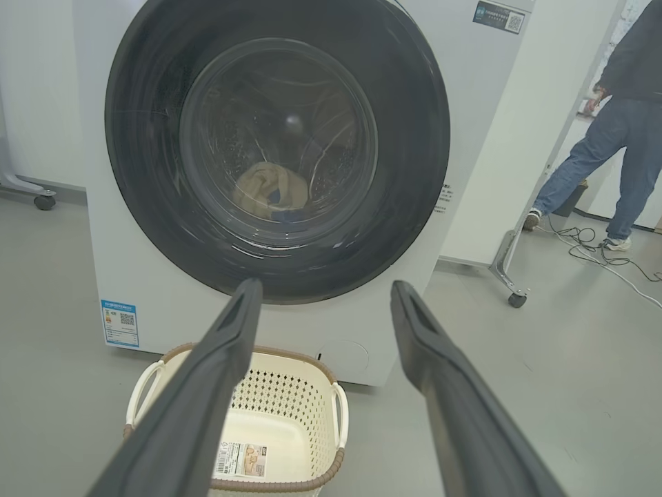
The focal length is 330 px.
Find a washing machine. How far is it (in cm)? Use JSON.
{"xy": [288, 114], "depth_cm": 50.9}
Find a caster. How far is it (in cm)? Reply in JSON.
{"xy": [43, 202], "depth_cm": 112.4}
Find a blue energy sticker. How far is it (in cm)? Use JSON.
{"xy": [120, 313], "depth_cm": 61.1}
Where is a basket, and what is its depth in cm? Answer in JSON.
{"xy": [285, 420], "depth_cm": 59.4}
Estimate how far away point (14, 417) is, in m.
0.51
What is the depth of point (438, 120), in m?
0.44
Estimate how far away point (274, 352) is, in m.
0.57
